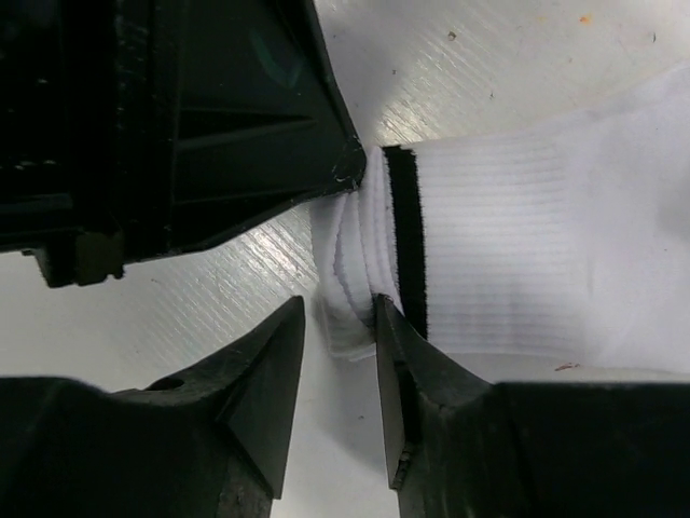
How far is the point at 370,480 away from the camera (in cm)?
16.5

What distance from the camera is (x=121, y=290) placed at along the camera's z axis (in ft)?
0.573

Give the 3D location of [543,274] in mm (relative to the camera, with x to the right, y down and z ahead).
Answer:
(66, 6, 147)

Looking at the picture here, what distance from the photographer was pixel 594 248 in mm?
145

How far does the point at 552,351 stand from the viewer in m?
0.149

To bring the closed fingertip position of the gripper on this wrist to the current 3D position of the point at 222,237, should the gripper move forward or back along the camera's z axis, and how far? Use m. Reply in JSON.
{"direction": "back", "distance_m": 0.054}

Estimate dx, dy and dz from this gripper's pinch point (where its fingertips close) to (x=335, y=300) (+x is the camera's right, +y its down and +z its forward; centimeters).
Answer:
(-0.1, -0.2, 0.6)

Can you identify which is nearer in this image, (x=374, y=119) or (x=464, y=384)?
(x=464, y=384)

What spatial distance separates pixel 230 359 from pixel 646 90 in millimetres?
153

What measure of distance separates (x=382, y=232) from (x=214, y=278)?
0.069 metres

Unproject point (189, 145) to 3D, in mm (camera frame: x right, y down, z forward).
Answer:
(-31, -21, 79)

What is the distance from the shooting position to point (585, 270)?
145mm

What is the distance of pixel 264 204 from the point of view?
0.353ft

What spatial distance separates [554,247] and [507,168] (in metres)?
0.032

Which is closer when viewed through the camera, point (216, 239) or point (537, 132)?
point (216, 239)

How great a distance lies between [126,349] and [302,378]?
7.6 cm

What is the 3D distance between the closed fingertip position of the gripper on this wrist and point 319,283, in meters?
0.015

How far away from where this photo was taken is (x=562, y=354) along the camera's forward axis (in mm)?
149

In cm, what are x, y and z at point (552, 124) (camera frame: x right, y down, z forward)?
(6.8, -4.5, 14.4)

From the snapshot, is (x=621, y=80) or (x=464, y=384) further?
(x=621, y=80)

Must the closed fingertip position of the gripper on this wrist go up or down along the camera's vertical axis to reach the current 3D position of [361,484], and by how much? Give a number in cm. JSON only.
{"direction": "down", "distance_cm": 7.1}

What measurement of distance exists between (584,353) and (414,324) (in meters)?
0.060

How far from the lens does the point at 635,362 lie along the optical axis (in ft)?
0.478

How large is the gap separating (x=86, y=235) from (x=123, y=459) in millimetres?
34

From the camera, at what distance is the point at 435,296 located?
0.153m
